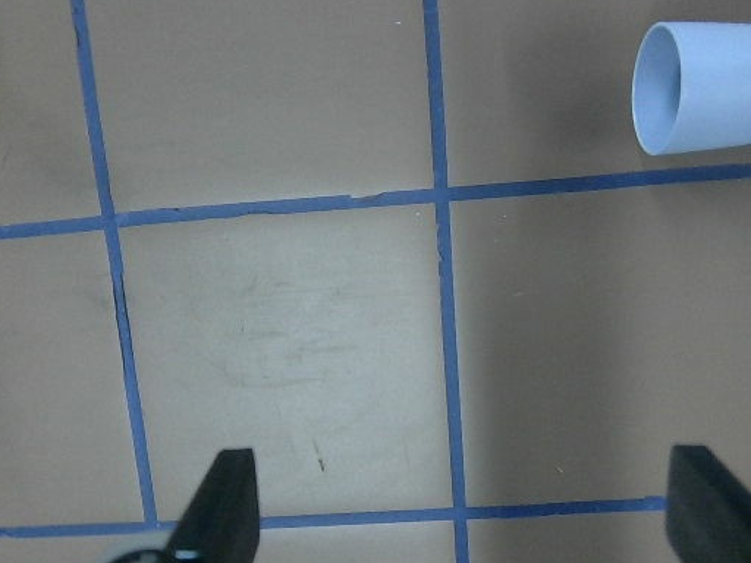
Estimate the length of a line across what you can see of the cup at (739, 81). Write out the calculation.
Real size ≈ 7.0 cm
Endpoints: (739, 24), (739, 144)
Size in the image = 144 - 24 = 120 px
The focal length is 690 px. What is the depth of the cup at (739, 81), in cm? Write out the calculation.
Distance from the camera = focal length × real size / size in the image = 690 × 7.0 / 120 = 40.2 cm
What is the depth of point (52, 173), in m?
0.49
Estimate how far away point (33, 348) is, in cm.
51.6
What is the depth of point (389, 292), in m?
0.49
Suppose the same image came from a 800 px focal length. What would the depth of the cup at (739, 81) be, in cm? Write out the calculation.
Distance from the camera = focal length × real size / size in the image = 800 × 7.0 / 120 = 46.7 cm
